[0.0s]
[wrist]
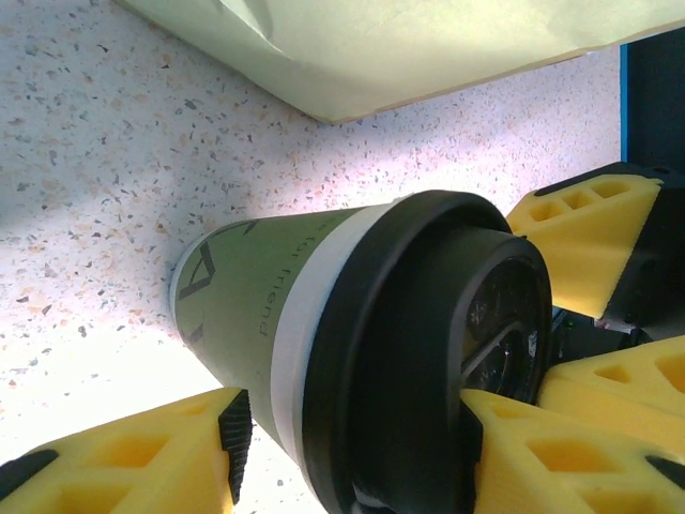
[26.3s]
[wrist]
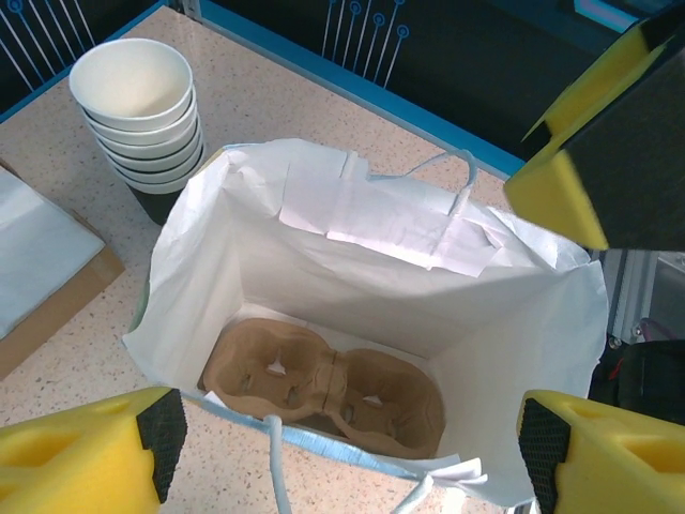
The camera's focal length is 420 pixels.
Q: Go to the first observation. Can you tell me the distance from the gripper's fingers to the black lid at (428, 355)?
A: 2.7 cm.
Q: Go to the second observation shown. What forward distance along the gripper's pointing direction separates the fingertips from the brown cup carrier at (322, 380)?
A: 22.0 cm.
